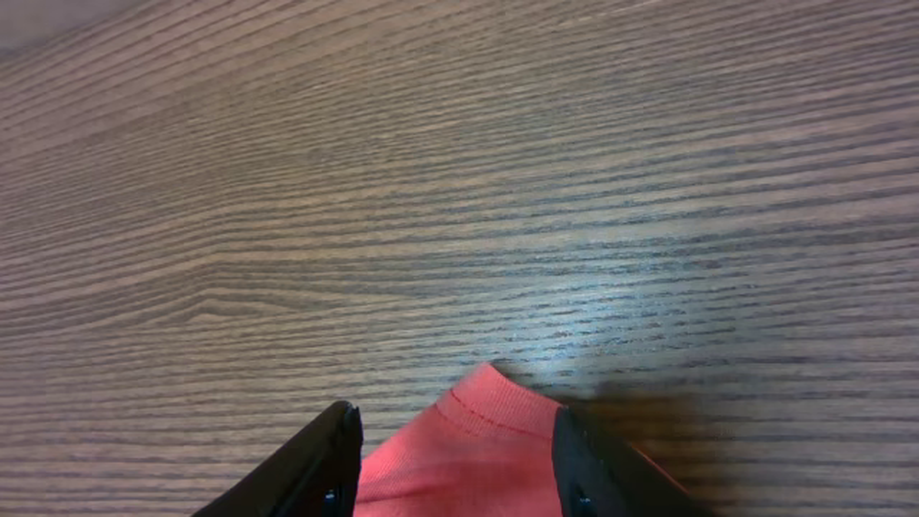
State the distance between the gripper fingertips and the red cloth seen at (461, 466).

4.0 cm

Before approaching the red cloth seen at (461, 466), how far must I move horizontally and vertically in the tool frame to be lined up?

0.2 cm right, then 3.5 cm down

